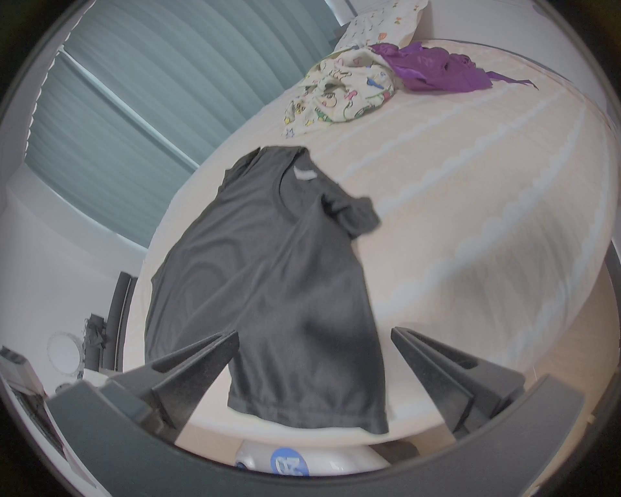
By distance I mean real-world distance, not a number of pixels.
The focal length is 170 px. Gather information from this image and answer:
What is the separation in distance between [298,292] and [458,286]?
0.416 feet

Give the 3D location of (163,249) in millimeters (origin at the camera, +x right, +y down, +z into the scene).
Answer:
(-600, 5, 548)

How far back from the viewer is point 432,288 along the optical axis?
10.0cm

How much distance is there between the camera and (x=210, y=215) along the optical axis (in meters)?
0.357

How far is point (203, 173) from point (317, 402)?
3.342 feet

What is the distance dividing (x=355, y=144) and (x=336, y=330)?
0.233m

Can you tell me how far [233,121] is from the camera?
115.3cm

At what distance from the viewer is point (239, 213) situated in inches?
10.96

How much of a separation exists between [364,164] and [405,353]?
0.639 feet

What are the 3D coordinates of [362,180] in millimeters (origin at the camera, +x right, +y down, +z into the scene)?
(58, -77, 176)

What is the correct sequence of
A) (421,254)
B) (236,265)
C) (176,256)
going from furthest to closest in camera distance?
(176,256) > (236,265) > (421,254)

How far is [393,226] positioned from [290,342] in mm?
133

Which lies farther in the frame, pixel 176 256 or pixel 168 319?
pixel 176 256

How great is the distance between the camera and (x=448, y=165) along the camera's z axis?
0.420 ft

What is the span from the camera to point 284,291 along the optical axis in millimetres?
157

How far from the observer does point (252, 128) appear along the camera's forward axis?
0.646 metres

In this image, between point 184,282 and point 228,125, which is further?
point 228,125

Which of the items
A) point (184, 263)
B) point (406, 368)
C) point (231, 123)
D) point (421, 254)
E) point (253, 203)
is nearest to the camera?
point (406, 368)

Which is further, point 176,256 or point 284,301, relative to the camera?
point 176,256

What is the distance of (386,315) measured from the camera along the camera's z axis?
4.27 inches

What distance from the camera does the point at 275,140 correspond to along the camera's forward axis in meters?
0.380

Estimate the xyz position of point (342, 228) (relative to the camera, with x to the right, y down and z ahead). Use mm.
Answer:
(29, -18, 151)

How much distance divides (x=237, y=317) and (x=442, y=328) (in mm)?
190
